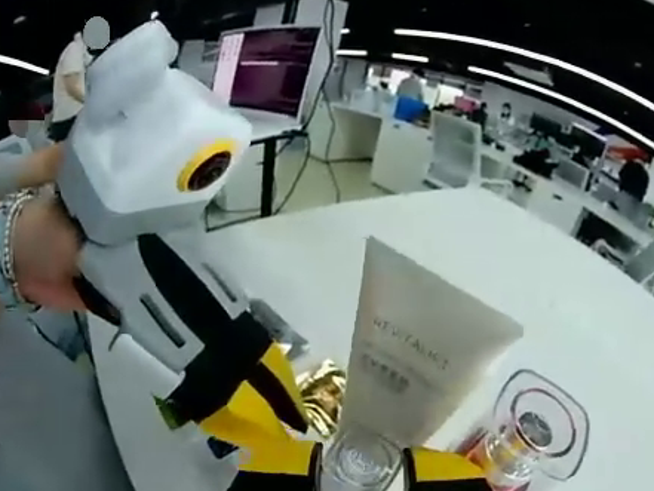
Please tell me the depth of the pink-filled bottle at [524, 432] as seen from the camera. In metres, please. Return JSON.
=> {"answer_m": 0.068}
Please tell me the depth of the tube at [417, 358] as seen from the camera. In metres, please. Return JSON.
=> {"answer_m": 0.102}
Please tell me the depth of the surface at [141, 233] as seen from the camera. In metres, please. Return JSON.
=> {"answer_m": 0.122}
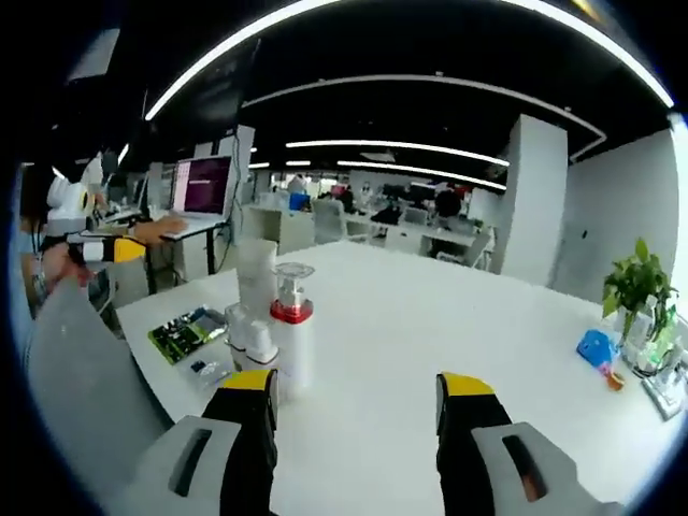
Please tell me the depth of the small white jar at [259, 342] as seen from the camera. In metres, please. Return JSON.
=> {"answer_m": 0.188}
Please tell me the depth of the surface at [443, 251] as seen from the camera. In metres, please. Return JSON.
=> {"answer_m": 2.665}
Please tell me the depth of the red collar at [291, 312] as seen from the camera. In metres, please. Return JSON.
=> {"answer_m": 0.210}
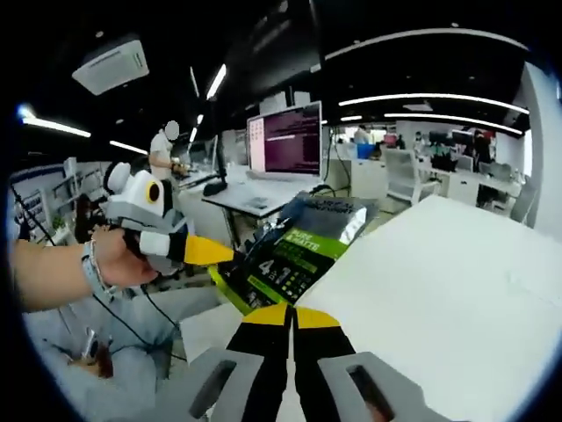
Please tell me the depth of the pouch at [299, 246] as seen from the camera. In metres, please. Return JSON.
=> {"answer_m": 0.160}
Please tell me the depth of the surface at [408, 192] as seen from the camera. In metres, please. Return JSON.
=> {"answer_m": 1.594}
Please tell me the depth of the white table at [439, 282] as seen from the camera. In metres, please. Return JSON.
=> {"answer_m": 0.274}
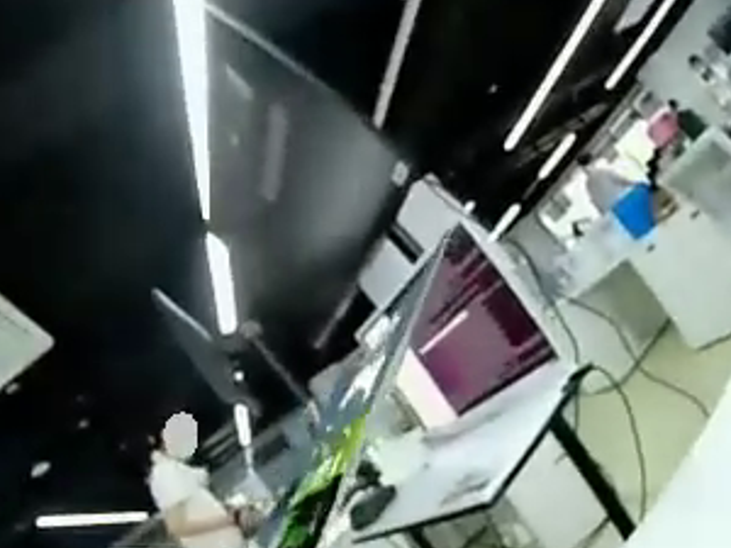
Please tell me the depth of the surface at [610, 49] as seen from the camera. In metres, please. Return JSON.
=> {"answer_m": 4.559}
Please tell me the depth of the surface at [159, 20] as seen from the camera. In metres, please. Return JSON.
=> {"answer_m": 1.930}
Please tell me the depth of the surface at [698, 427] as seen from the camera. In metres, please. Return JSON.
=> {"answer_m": 1.906}
